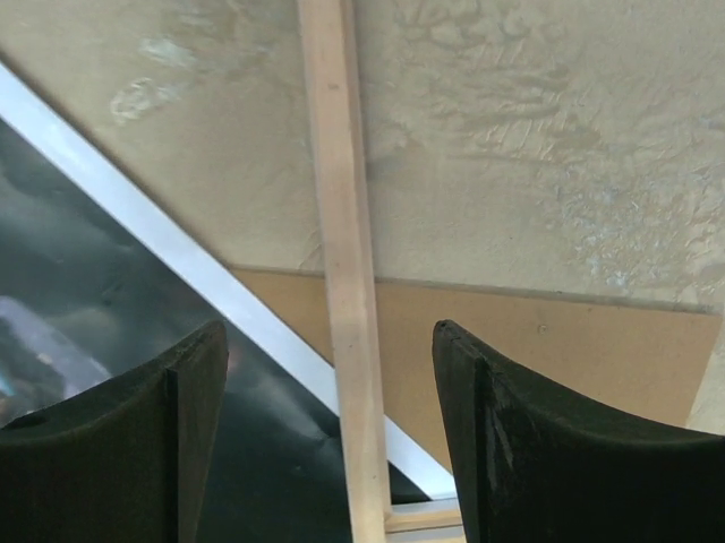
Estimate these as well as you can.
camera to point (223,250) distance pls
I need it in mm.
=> Approx. 212 millimetres.
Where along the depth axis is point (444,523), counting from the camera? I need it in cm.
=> Approx. 24.3 centimetres.
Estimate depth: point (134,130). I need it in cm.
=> Approx. 19.6 centimetres.
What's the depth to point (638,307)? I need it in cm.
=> Approx. 23.4 centimetres.
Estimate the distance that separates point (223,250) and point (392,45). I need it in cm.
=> Approx. 10.9 centimetres.
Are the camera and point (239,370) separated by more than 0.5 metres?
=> No.
